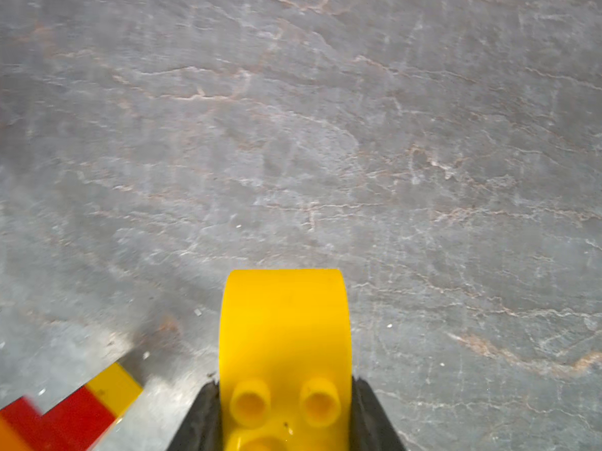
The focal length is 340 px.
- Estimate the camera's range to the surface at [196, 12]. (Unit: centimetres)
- I'd estimate 26.8 cm.
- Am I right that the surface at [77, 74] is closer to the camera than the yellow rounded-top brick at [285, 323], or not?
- No
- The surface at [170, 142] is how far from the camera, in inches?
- That's 10.6 in.
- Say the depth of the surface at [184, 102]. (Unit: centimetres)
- Close to 27.0 cm.
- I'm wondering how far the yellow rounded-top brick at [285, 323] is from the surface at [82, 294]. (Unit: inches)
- Looks like 10.2 in.
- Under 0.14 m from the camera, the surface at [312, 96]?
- No
